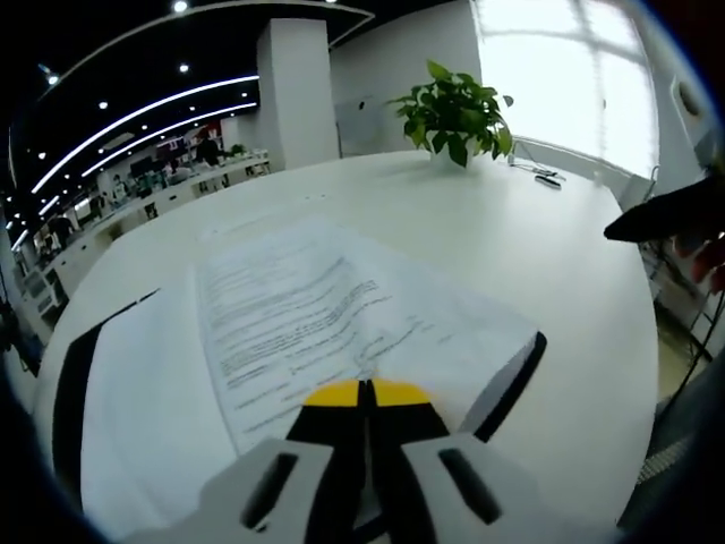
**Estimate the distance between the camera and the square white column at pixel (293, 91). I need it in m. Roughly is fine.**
around 2.0 metres

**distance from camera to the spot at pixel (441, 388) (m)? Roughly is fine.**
around 0.1 metres

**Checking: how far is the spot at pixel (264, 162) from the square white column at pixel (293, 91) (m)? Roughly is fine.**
around 1.0 metres

